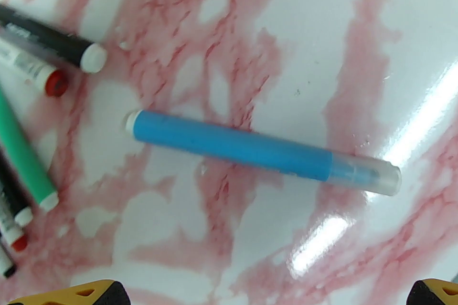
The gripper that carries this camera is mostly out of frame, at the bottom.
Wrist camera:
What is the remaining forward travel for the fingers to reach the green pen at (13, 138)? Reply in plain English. Approximately 3.2 inches.
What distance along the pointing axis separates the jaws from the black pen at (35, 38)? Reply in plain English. 3.6 inches in the pointing direction.
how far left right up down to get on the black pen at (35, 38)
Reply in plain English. Move 4.7 inches to the left and 2.9 inches up.
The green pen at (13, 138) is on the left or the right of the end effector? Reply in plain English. Going by the photo, left.
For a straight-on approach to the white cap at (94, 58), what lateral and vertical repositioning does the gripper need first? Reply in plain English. 3.1 inches to the left and 2.2 inches up, roughly.
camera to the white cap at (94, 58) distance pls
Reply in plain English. That's 5.5 inches.
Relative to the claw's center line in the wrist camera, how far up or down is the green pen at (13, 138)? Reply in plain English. Nudge it 0.7 inches up.
